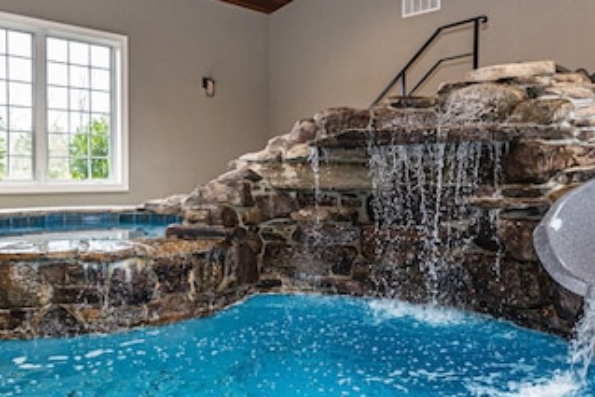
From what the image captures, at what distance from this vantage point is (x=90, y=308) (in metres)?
3.04

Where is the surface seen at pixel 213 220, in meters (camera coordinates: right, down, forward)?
(-0.57, 0.16, 3.86)

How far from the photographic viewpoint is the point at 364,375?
7.62 feet

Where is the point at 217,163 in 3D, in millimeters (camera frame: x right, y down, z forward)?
(-1064, -465, 7637)

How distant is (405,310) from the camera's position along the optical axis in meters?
3.47

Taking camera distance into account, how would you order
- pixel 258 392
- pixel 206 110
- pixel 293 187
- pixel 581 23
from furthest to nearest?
1. pixel 206 110
2. pixel 581 23
3. pixel 293 187
4. pixel 258 392

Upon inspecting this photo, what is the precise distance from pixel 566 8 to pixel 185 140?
4.63m

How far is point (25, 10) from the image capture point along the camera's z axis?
6021 millimetres

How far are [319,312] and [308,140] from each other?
4.01ft

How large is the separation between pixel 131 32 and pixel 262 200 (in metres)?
3.73

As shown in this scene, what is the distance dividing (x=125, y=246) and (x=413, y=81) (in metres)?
4.31

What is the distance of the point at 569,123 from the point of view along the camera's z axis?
3233 mm

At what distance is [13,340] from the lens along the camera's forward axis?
2928mm

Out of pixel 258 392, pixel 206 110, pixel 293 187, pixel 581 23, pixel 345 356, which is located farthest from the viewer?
pixel 206 110

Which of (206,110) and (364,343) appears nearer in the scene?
(364,343)

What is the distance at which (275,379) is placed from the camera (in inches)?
91.0

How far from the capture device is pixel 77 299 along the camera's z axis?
3.03m

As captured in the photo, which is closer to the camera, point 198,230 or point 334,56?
point 198,230

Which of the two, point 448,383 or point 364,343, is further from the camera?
point 364,343

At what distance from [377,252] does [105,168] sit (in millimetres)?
4116

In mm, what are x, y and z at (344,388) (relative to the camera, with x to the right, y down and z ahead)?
(190, 762, 2181)

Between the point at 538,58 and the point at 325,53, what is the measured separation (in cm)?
293

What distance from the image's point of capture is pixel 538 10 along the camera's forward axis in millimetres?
5355
